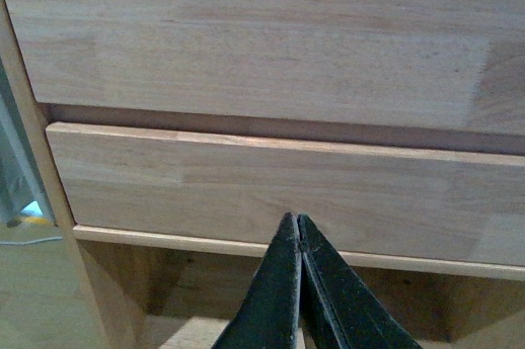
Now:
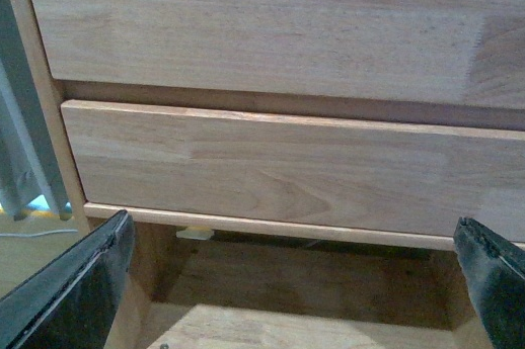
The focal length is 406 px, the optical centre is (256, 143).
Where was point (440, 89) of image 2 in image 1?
[442, 115]
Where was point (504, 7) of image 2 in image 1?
[511, 32]
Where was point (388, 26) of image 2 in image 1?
[388, 51]
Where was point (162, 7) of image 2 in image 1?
[150, 30]
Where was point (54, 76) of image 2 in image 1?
[37, 99]
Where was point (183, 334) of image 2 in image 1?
[179, 348]
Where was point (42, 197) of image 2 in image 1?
[35, 203]
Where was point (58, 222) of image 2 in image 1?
[52, 228]
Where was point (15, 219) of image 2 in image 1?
[8, 225]
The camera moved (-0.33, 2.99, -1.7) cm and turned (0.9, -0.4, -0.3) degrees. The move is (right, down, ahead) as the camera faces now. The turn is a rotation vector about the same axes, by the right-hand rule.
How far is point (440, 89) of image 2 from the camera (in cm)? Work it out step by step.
Match in image 1: (442, 115)
Lens distortion: small
With the camera's turn undone = (442, 115) rotated by (-0.9, 0.4, 0.3) degrees = (445, 122)
Shift in y = 122 - 89 = 33 px
Pixels from centre = 122 - 143 = -21 px
Depth = (focal length * move down - pixels from centre * move ahead) / shift = (406 * 2.99 - (-21) * (-1.7)) / 33 = (1213.94 - 35.7) / 33 = 1178.24 / 33 = 35.7 cm
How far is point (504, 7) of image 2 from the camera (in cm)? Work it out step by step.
Match in image 1: (511, 32)
Lens distortion: small
With the camera's turn undone = (511, 32) rotated by (-0.9, 0.4, 0.3) degrees = (514, 40)
Shift in y = 40 - 7 = 33 px
Pixels from centre = 40 - 143 = -103 px
Depth = (focal length * move down - pixels from centre * move ahead) / shift = (406 * 2.99 - (-103) * (-1.7)) / 33 = (1213.94 - 175.1) / 33 = 1038.84 / 33 = 31.5 cm
